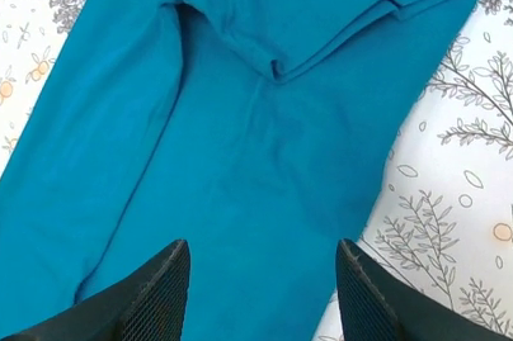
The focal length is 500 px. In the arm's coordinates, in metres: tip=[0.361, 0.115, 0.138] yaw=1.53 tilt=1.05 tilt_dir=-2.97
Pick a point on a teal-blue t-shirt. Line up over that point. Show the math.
Teal-blue t-shirt: at (267, 23)
Going straight down, the gripper lands at: (342, 254)
Error right in the image ≈ -0.039 m
Error up in the image ≈ 0.131 m
Image right, in the arm's axes = (cos(yaw), sin(yaw)) = (cos(1.53), sin(1.53)) = (0.041, 0.999)
Image up, in the arm's axes = (-sin(yaw), cos(yaw)) = (-0.999, 0.041)
Move = error right × image right + error up × image up = -0.039 × (0.041, 0.999) + 0.131 × (-0.999, 0.041) = (-0.132, -0.034) m
Goal = tip + move = (0.361, 0.115) + (-0.132, -0.034) = (0.229, 0.081) m
Length of the move = √((-0.132)² + (-0.034)²) = 0.136 m
Lined up to begin with (within 0.02 m)? 0.136 ≥ 0.02, so no
